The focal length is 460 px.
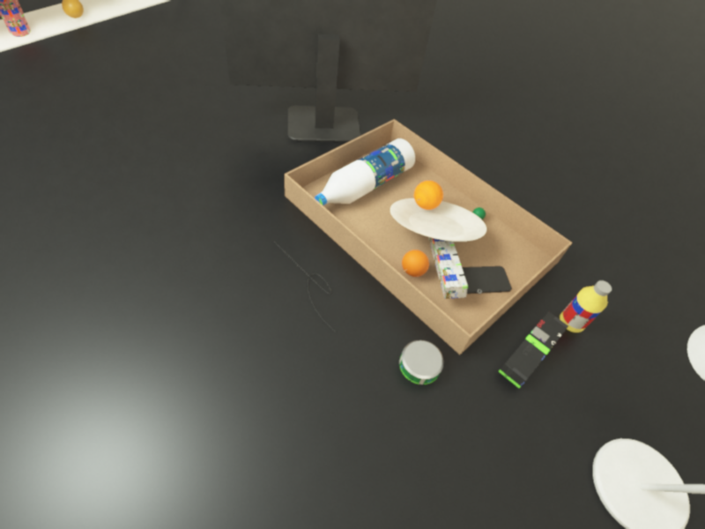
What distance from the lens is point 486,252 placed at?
1.154m

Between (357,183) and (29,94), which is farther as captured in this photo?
(29,94)

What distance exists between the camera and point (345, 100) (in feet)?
4.956

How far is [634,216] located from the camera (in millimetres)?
1295

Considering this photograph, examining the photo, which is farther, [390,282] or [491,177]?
[491,177]

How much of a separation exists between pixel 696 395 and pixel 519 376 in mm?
398

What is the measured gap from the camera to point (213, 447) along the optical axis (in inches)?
31.99

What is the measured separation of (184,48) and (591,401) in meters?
1.642

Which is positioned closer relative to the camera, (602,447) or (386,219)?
(602,447)

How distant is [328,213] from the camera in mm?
1089

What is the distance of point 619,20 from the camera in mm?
2112

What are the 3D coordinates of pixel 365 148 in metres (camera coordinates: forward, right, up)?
(1.327, 0.037, 0.335)

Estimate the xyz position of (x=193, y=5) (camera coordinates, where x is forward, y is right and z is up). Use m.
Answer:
(1.810, -0.627, 1.019)

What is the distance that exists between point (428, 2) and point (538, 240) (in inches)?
25.94

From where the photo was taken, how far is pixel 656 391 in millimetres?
963

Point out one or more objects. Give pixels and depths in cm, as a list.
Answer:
- box (448, 268): 102.7 cm
- can (421, 361): 91.5 cm
- bottle (586, 306): 96.6 cm

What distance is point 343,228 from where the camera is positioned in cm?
107.2

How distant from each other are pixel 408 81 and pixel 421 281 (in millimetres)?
616
